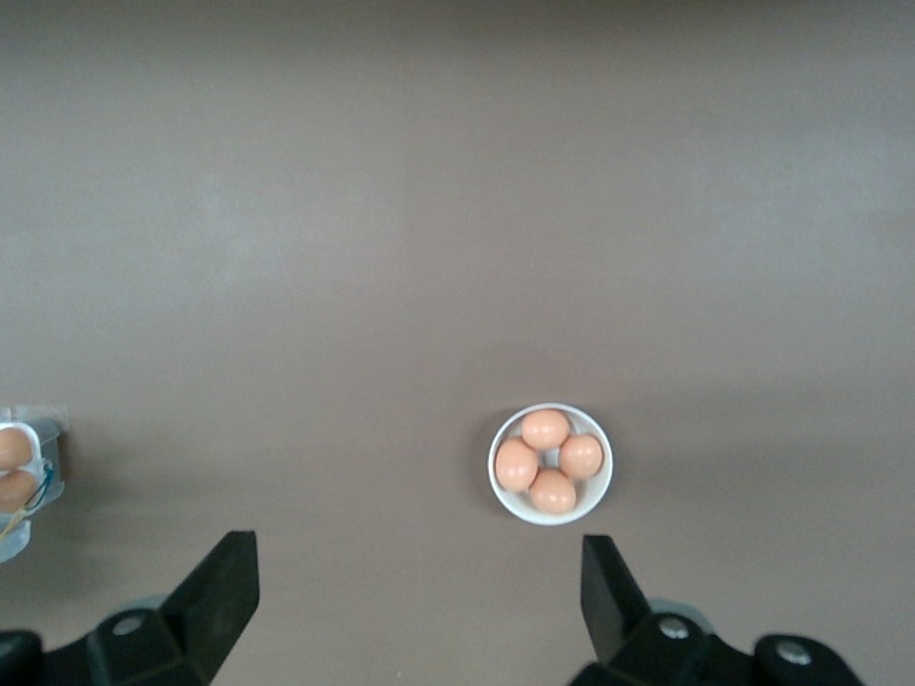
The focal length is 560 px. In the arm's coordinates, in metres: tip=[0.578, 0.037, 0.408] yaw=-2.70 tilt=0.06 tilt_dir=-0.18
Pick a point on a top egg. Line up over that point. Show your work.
Top egg: pixel (545, 428)
Going straight down, the gripper lands at: (465, 370)
Error right in the picture ≈ 0.076 m
Error up in the picture ≈ -0.049 m
Picture right, in the arm's axes = (cos(yaw), sin(yaw)) = (cos(-2.70), sin(-2.70)) = (-0.904, -0.427)
Picture up, in the arm's axes = (-sin(yaw), cos(yaw)) = (0.427, -0.904)
Move = error right * picture right + error up * picture up = 0.076 * (-0.904, -0.427) + (-0.049) * (0.427, -0.904) = (-0.090, 0.012) m
New position = tip + move = (0.578, 0.037) + (-0.090, 0.012) = (0.488, 0.049) m
Distance to move = sqrt((-0.090)^2 + 0.012^2) = 0.091 m
Lined up to begin with (within 0.02 m)? 0.091 >= 0.02, so no
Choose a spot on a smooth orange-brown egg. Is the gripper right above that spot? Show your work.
Smooth orange-brown egg: pixel (516, 458)
Going straight down, the gripper lands at: (465, 370)
Error right in the picture ≈ 0.049 m
Error up in the picture ≈ -0.079 m
Picture right, in the arm's axes = (cos(yaw), sin(yaw)) = (cos(-2.70), sin(-2.70)) = (-0.904, -0.427)
Picture up, in the arm's axes = (-sin(yaw), cos(yaw)) = (0.427, -0.904)
Move = error right * picture right + error up * picture up = 0.049 * (-0.904, -0.427) + (-0.079) * (0.427, -0.904) = (-0.078, 0.050) m
New position = tip + move = (0.578, 0.037) + (-0.078, 0.050) = (0.500, 0.087) m
Distance to move = sqrt((-0.078)^2 + 0.050^2) = 0.093 m
Lined up (within 0.02 m)? 0.093 >= 0.02, so no
